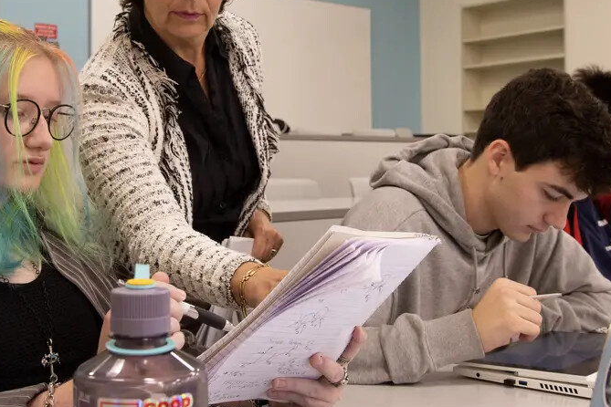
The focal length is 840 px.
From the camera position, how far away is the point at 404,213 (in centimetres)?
144

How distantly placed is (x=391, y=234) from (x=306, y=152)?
11.4 feet

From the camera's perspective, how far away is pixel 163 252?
109 centimetres

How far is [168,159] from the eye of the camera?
132cm

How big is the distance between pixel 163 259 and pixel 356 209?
49cm

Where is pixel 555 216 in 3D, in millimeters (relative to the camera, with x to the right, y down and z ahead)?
(412, 21, 1399)

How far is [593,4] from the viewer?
6392mm

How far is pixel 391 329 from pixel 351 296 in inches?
18.5

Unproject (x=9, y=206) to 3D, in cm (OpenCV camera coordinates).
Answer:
(-36, 0, 102)

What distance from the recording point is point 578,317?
4.84 ft

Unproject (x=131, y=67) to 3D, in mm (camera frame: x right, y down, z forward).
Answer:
(-271, -213, 1306)

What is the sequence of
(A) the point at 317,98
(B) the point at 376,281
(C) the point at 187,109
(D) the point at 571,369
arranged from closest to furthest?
1. (B) the point at 376,281
2. (D) the point at 571,369
3. (C) the point at 187,109
4. (A) the point at 317,98

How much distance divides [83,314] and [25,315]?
0.09 meters

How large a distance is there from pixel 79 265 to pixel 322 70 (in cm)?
582

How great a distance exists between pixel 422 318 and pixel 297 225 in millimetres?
1140

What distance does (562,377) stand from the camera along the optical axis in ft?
3.74

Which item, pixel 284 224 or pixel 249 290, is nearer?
pixel 249 290

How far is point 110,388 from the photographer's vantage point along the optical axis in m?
0.52

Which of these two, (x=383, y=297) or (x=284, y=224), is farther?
(x=284, y=224)

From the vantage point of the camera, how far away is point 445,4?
7460 millimetres

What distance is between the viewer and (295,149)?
4167 mm

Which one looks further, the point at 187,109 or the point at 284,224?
the point at 284,224

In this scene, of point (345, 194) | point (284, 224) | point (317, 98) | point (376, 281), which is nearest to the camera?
point (376, 281)
